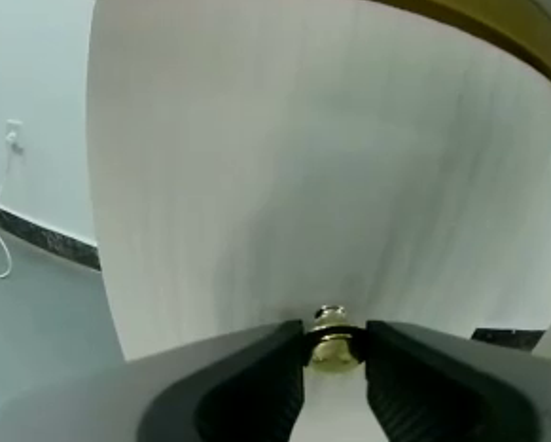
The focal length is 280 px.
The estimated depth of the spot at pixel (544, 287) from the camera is 73.8 centimetres.
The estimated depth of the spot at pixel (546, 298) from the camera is 74.9 centimetres.
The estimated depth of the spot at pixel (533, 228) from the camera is 67.5 centimetres.
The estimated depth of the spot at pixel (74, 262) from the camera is 100.4 centimetres.
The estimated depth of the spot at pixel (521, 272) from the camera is 74.9 centimetres.
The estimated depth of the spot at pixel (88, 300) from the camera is 94.3 centimetres.
